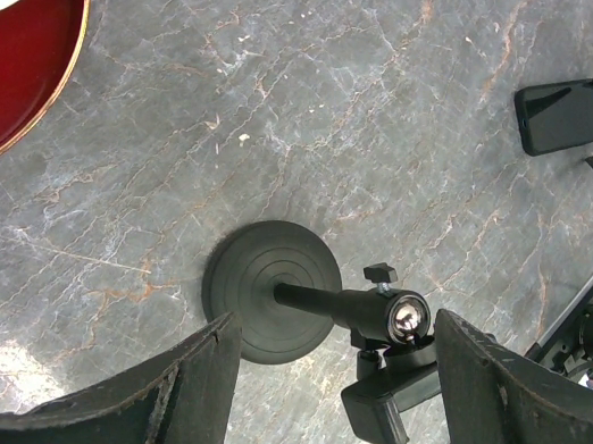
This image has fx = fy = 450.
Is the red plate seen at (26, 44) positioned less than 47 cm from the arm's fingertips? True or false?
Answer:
true
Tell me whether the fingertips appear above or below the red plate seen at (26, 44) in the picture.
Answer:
below
